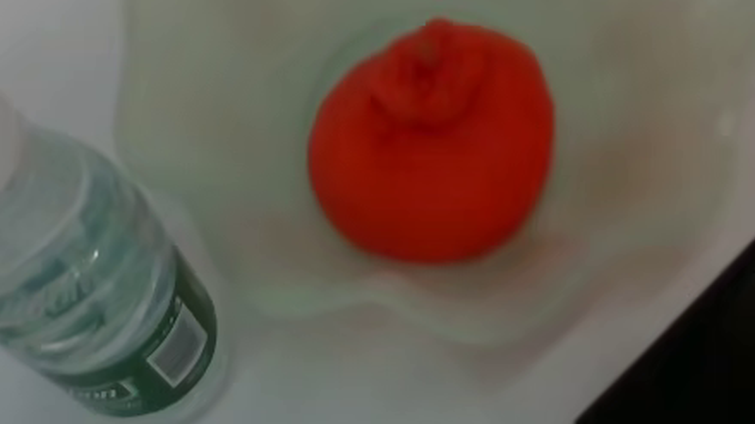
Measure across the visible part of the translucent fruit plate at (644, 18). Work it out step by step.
True size ≈ 21.1 cm
Edges: (119, 129), (736, 129)
Apparent size = 736 - 119 = 617 px
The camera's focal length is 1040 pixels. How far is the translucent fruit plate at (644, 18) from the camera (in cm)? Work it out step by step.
Depth = focal length × true size / apparent size = 1040 × 21.1 / 617 = 35.6 cm
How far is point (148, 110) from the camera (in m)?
0.363
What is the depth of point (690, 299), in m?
0.353
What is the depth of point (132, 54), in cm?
36.4
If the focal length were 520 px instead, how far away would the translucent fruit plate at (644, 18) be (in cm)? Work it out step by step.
Depth = focal length × true size / apparent size = 520 × 21.1 / 617 = 17.8 cm
